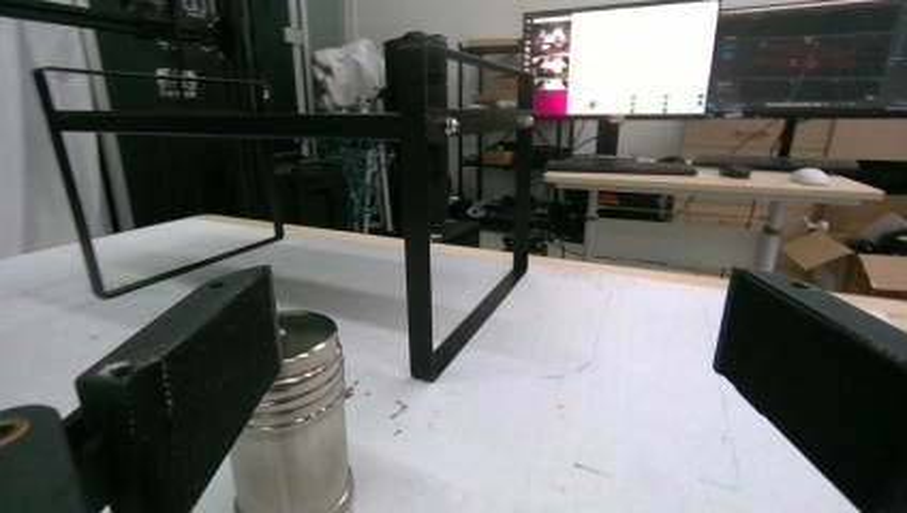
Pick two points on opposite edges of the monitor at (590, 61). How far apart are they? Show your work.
True size: about 59.8 cm
Edge pixels: (522, 63), (711, 58)
Apparent size = sqrt((711 - 522)^2 + (63 - 58)^2) = 189 px
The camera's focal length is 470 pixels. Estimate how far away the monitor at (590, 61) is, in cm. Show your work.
Depth = focal length * true size / apparent size = 470 * 59.8 / 189 = 148.7 cm
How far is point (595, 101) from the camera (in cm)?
158.5
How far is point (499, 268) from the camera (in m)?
0.457
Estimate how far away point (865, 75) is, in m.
1.327
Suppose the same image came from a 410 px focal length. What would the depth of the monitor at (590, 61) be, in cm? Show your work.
Depth = focal length * true size / apparent size = 410 * 59.8 / 189 = 129.7 cm
